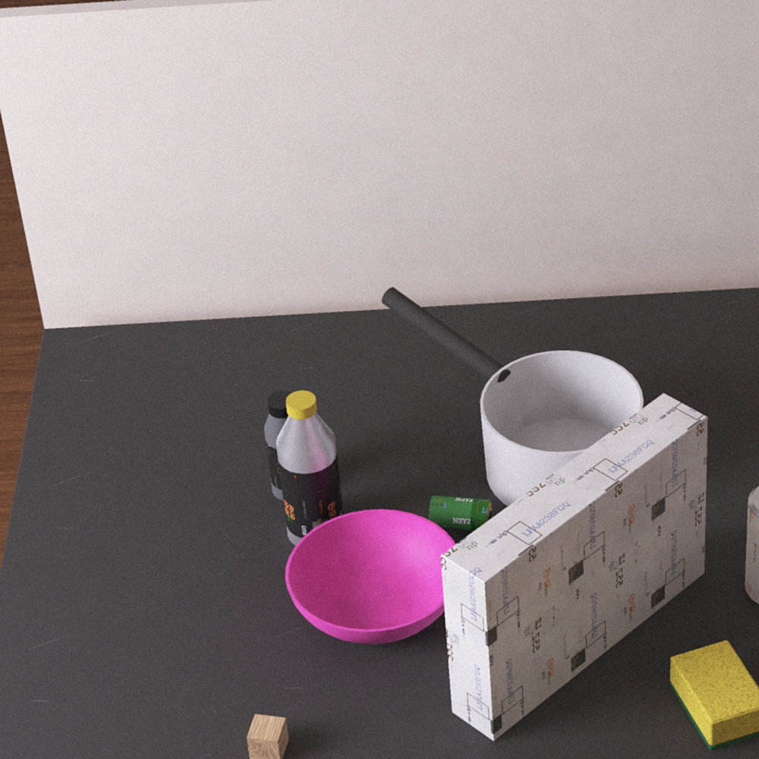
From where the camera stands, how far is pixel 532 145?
2.685m

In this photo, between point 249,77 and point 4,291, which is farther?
point 4,291

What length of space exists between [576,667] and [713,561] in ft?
0.694

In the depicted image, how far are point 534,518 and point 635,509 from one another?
124 millimetres

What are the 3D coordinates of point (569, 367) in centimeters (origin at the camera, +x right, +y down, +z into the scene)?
(20.5, -1.3, 253.6)

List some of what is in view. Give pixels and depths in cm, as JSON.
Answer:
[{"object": "bowl", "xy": [370, 575], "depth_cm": 240.6}, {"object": "box", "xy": [575, 565], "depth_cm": 219.5}]

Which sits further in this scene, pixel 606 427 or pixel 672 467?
pixel 606 427

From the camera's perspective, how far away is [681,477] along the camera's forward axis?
2267 millimetres

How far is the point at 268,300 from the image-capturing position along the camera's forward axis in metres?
2.822

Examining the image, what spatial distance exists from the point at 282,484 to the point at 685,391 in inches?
19.21

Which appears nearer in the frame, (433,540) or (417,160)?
(433,540)

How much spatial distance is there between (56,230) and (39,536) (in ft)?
1.411

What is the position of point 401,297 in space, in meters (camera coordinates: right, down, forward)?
(0.024, -0.090, 2.577)

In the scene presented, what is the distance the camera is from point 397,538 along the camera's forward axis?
241.3 cm

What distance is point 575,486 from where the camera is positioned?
2188mm

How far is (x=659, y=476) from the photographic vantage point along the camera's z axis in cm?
223.6

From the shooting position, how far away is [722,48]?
260.5 cm

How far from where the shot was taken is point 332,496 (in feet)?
7.927
